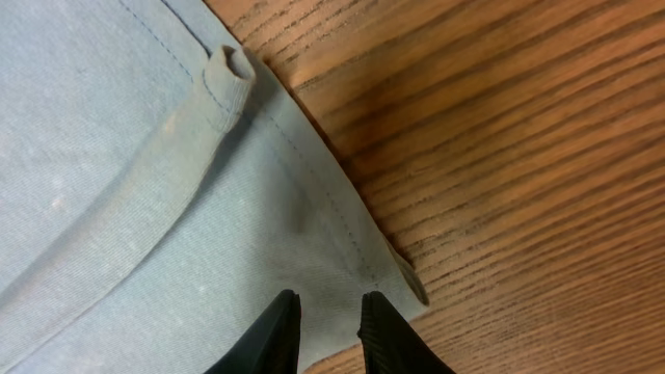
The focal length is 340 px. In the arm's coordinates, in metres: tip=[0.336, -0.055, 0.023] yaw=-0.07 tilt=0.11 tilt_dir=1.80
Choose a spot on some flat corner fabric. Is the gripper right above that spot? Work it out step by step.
Flat corner fabric: pixel (311, 239)
Going straight down, the gripper lands at: (332, 255)
Offset right in the image ~ -0.007 m
Offset up in the image ~ 0.005 m
Image right, in the arm's axes = (cos(yaw), sin(yaw)) = (cos(-0.07), sin(-0.07)) = (0.998, -0.070)
Image up, in the arm's axes = (-sin(yaw), cos(yaw)) = (0.070, 0.998)
Move = offset right * image right + offset up * image up = -0.007 * (0.998, -0.070) + 0.005 * (0.070, 0.998) = (-0.007, 0.005) m
Target = tip + move = (0.336, -0.055) + (-0.007, 0.005) = (0.329, -0.050) m
Distance to move = sqrt((-0.007)**2 + 0.005**2) = 0.009 m
Lined up (within 0.02 m)? 0.009 < 0.02, so yes
